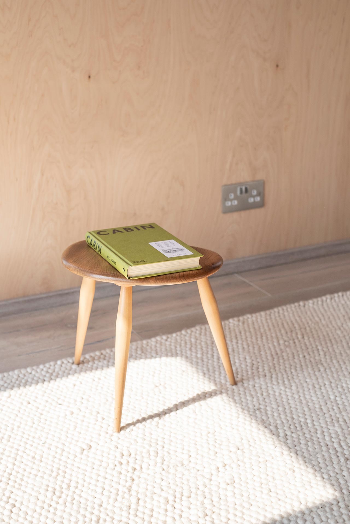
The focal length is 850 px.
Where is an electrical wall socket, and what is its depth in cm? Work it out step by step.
Pixel: (242, 196)
Edges: (221, 202), (263, 190)
Apparent span = √((263 - 221)² + (202 - 190)²) = 44 px
Actual span ≈ 14.4 cm
Distance from the camera = focal length · actual span / apparent span = 850 · 14.4 / 44 = 278.2 cm
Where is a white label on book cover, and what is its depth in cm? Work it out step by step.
Pixel: (170, 248)
Edges: (148, 243), (192, 253)
Apparent span = √((192 - 148)² + (253 - 243)²) = 45 px
Actual span ≈ 10.3 cm
Distance from the camera = focal length · actual span / apparent span = 850 · 10.3 / 45 = 194.6 cm
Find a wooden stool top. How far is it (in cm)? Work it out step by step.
Pixel: (107, 273)
Edges: (63, 263), (219, 268)
Apparent span = √((219 - 63)² + (268 - 263)²) = 156 px
Actual span ≈ 35.0 cm
Distance from the camera = focal length · actual span / apparent span = 850 · 35.0 / 156 = 190.7 cm
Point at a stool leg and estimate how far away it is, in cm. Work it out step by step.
Pixel: (122, 350)
Edges: (116, 432), (126, 286)
Apparent span = √((126 - 116)² + (432 - 286)²) = 146 px
Actual span ≈ 32.1 cm
Distance from the camera = focal length · actual span / apparent span = 850 · 32.1 / 146 = 186.9 cm
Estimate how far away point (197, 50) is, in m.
2.580
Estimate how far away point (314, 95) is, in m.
2.825
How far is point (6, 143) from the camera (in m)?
2.392
